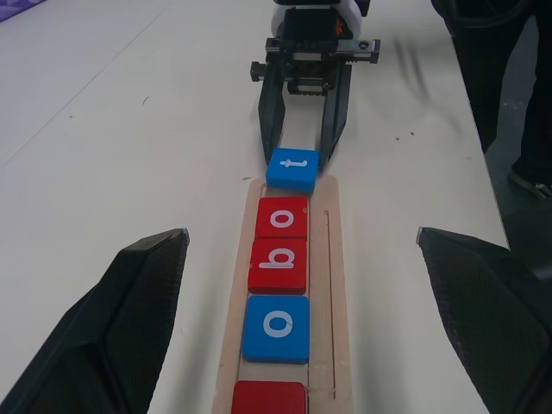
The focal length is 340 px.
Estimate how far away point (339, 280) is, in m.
0.180
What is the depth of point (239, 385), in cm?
13.7
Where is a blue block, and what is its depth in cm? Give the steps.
Location: (277, 319)
Edges: (275, 362), (277, 296)
Span in pixels = √((277 − 275)² + (362 − 296)²) = 66 px
Actual span ≈ 2.9 cm
Depth = focal length × actual span ÷ span in pixels = 340 × 2.9 ÷ 66 = 14.9 cm
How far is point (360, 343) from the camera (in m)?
0.160
